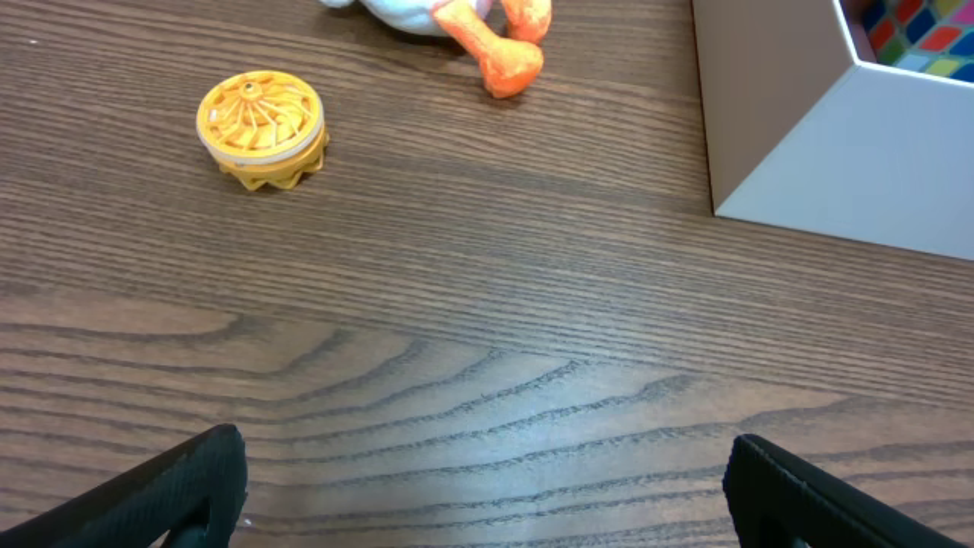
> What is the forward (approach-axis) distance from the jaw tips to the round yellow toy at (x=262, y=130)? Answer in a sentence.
I'd say 5.4 inches.
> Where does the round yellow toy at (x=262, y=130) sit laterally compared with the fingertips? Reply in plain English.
For the round yellow toy at (x=262, y=130): 3.6 inches to the left.
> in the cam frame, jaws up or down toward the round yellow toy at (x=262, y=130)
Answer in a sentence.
Camera frame says up.
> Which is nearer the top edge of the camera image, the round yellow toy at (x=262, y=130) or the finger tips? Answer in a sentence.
The round yellow toy at (x=262, y=130) is nearer the top of the camera image than the finger tips.
